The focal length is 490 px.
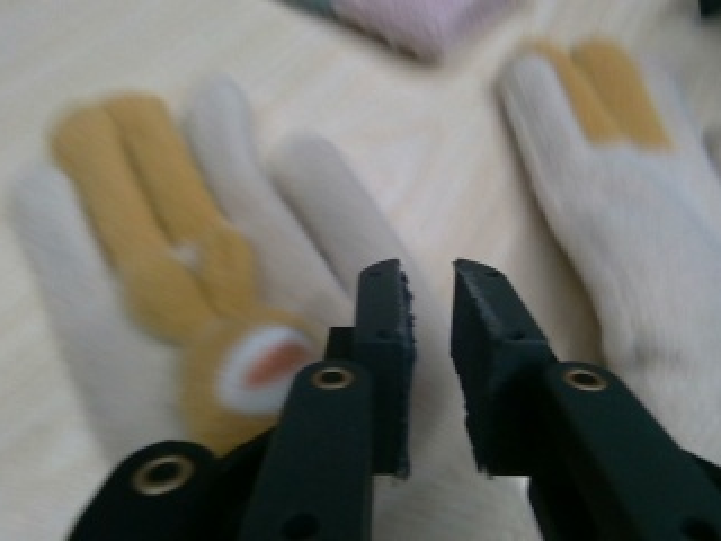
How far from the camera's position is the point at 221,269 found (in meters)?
0.136

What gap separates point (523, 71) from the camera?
0.617ft

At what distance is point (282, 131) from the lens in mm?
181

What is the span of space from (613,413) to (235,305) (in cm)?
8.2

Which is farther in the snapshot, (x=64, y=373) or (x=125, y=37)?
(x=125, y=37)

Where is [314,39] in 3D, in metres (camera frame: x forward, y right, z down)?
(0.204, -0.019, -0.096)

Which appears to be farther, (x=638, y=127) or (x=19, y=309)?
(x=638, y=127)

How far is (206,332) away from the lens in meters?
0.113

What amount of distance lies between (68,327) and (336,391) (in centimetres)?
11.0

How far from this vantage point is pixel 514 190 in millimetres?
175

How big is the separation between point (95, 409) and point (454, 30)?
0.178 m

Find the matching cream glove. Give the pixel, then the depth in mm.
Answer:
(672, 260), 142 mm

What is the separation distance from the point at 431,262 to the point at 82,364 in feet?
0.350

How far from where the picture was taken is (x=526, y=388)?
3.00 inches

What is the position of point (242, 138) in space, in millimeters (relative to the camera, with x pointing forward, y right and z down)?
(169, -40, -45)

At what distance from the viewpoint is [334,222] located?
16.0 cm

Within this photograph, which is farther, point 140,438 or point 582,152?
point 582,152

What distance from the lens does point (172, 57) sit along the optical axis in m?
0.195
